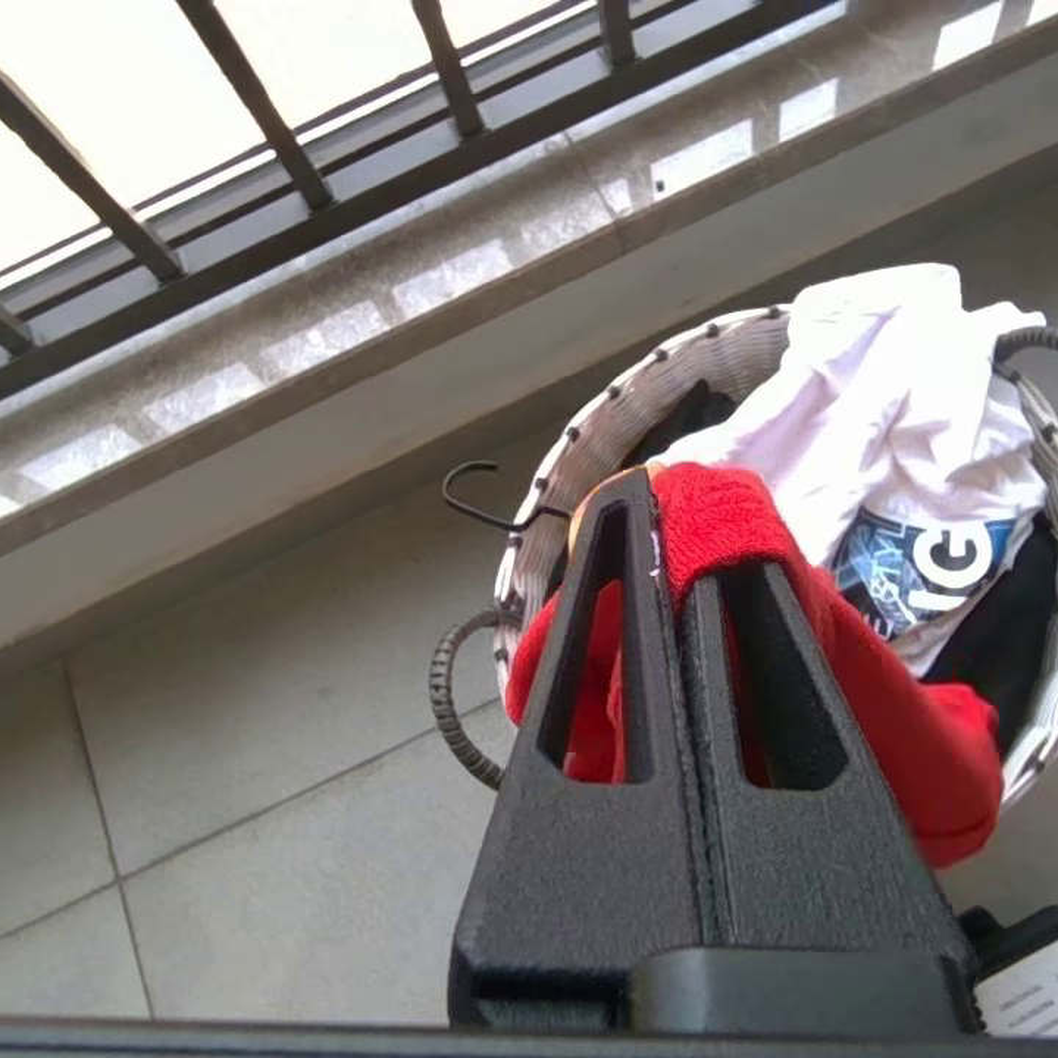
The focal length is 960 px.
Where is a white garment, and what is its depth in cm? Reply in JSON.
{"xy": [879, 435], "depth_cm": 58.8}
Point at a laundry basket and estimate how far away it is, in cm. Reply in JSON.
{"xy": [723, 354], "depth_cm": 65.9}
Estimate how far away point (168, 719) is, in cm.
98.4
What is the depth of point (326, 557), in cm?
101.3
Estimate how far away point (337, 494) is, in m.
0.957
